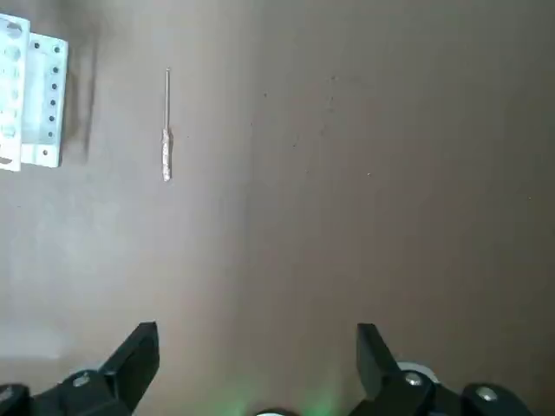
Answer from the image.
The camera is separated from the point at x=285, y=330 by 66.8 cm.
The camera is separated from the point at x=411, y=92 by 59.1 cm.
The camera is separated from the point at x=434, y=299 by 65.8 cm.
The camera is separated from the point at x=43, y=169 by 61.3 cm.
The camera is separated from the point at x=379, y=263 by 64.5 cm.
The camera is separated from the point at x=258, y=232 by 63.4 cm.
